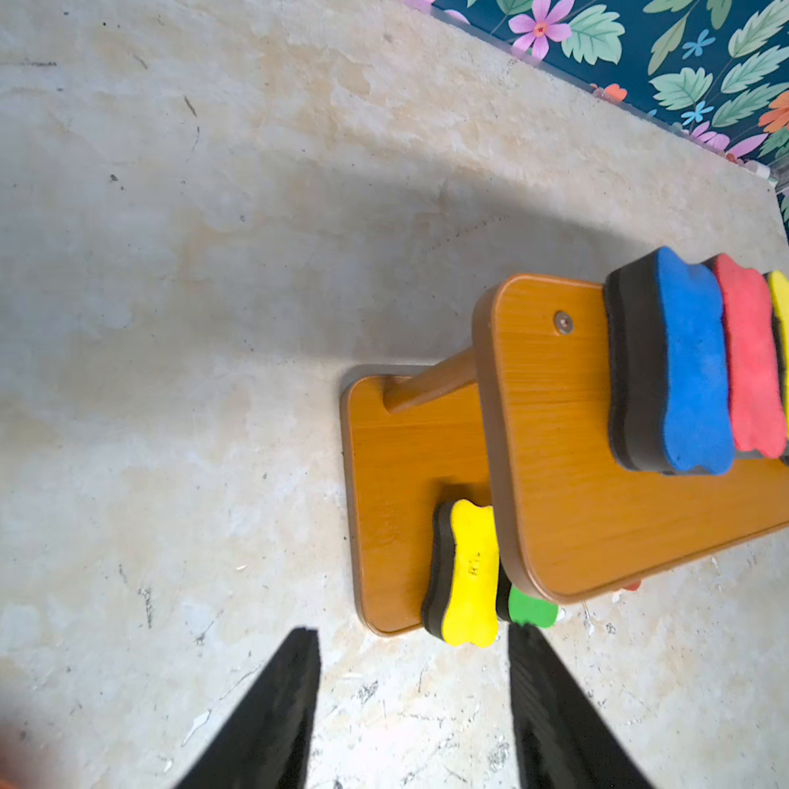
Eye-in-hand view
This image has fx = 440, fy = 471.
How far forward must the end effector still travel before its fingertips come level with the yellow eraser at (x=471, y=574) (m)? 0.115 metres
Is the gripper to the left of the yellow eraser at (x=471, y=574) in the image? yes
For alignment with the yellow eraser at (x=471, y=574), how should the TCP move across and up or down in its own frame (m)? right 0.027 metres; down 0.105 metres
